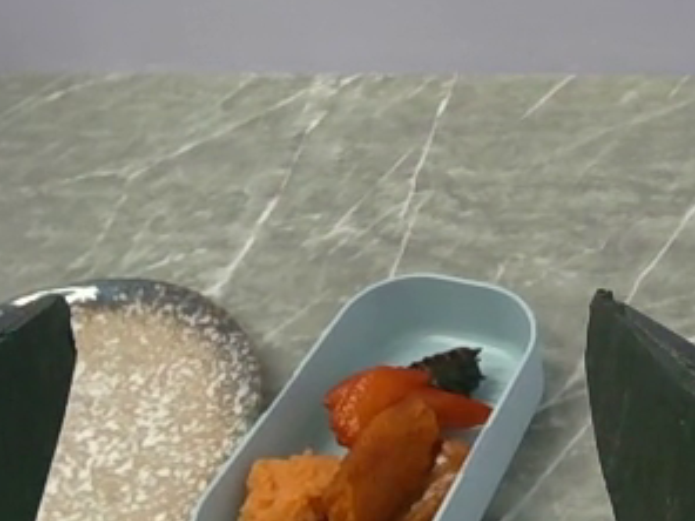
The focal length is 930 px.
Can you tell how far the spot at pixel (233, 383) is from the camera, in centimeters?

It's 48.8 centimeters away.

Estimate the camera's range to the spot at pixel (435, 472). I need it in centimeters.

Roughly 40.1 centimeters.

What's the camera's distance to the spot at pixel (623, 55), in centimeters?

64.7 centimeters or so.

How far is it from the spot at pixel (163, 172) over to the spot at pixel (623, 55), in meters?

~0.352 meters

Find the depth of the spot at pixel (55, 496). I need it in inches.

Around 18.4 inches.

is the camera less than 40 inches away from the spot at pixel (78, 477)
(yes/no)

Yes

